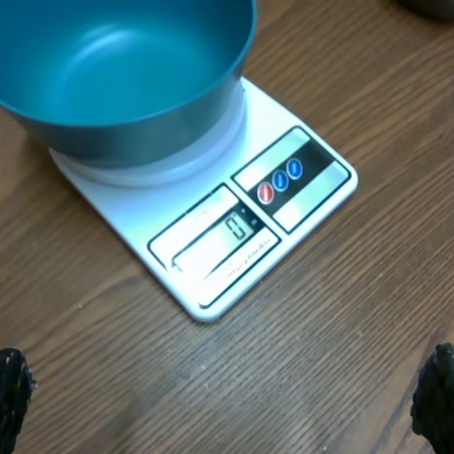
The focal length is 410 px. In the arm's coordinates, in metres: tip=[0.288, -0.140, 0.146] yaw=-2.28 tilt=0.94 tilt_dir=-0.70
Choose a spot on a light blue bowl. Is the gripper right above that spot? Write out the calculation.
Light blue bowl: at (111, 73)
Spot straight below the gripper: (231, 415)
Gap right in the image ~ -0.086 m
Gap up in the image ~ 0.220 m
Image right, in the arm's axes = (cos(yaw), sin(yaw)) = (cos(-2.28), sin(-2.28)) = (-0.651, -0.759)
Image up, in the arm's axes = (-sin(yaw), cos(yaw)) = (0.759, -0.651)
Move = gap right * image right + gap up * image up = -0.086 * (-0.651, -0.759) + 0.220 * (0.759, -0.651) = (0.223, -0.078) m
Target = tip + move = (0.288, -0.140) + (0.223, -0.078) = (0.511, -0.218) m
Length of the move = sqrt(0.223**2 + (-0.078)**2) = 0.236 m
Lined up (within 0.02 m)? 0.236 >= 0.02, so no
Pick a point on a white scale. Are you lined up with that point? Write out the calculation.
White scale: at (212, 209)
Spot straight below the gripper: (231, 415)
Gap right in the image ~ -0.011 m
Gap up in the image ~ 0.121 m
Image right, in the arm's axes = (cos(yaw), sin(yaw)) = (cos(-2.28), sin(-2.28)) = (-0.651, -0.759)
Image up, in the arm's axes = (-sin(yaw), cos(yaw)) = (0.759, -0.651)
Move = gap right * image right + gap up * image up = -0.011 * (-0.651, -0.759) + 0.121 * (0.759, -0.651) = (0.099, -0.070) m
Target = tip + move = (0.288, -0.140) + (0.099, -0.070) = (0.387, -0.210) m
Length of the move = sqrt(0.099**2 + (-0.070)**2) = 0.121 m
Lined up (within 0.02 m)? 0.121 >= 0.02, so no
